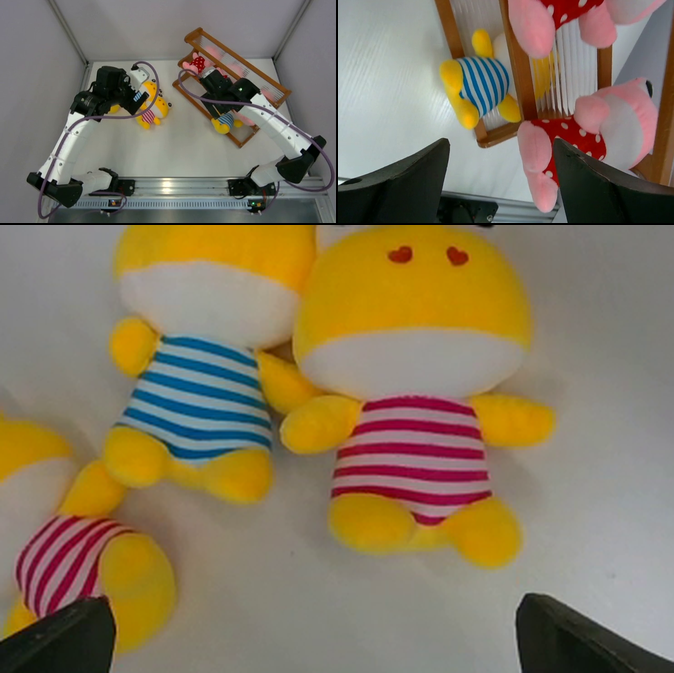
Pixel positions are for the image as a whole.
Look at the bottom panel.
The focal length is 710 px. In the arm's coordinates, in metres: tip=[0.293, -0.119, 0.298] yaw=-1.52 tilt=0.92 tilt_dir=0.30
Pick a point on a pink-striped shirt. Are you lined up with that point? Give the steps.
Pink-striped shirt: pixel (413, 458)
Going straight down, the gripper lands at: (462, 559)
Error right in the picture ~ -0.015 m
Error up in the picture ~ 0.053 m
Picture right, in the arm's axes = (cos(yaw), sin(yaw)) = (cos(-1.52), sin(-1.52)) = (0.051, -0.999)
Picture up, in the arm's axes = (-sin(yaw), cos(yaw)) = (0.999, 0.051)
Move = error right * picture right + error up * picture up = -0.015 * (0.051, -0.999) + 0.053 * (0.999, 0.051) = (0.052, 0.018) m
New position = tip + move = (0.293, -0.119) + (0.052, 0.018) = (0.345, -0.101) m
Distance to move = sqrt(0.052**2 + 0.018**2) = 0.055 m
Lined up (within 0.02 m)? 0.055 >= 0.02, so no
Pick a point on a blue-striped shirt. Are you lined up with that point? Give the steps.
Blue-striped shirt: pixel (198, 360)
Going straight down, the gripper lands at: (462, 559)
Error right in the picture ~ -0.134 m
Error up in the picture ~ 0.111 m
Picture right, in the arm's axes = (cos(yaw), sin(yaw)) = (cos(-1.52), sin(-1.52)) = (0.051, -0.999)
Picture up, in the arm's axes = (-sin(yaw), cos(yaw)) = (0.999, 0.051)
Move = error right * picture right + error up * picture up = -0.134 * (0.051, -0.999) + 0.111 * (0.999, 0.051) = (0.104, 0.140) m
New position = tip + move = (0.293, -0.119) + (0.104, 0.140) = (0.397, 0.021) m
Distance to move = sqrt(0.104**2 + 0.140**2) = 0.174 m
Lined up (within 0.02 m)? 0.174 >= 0.02, so no
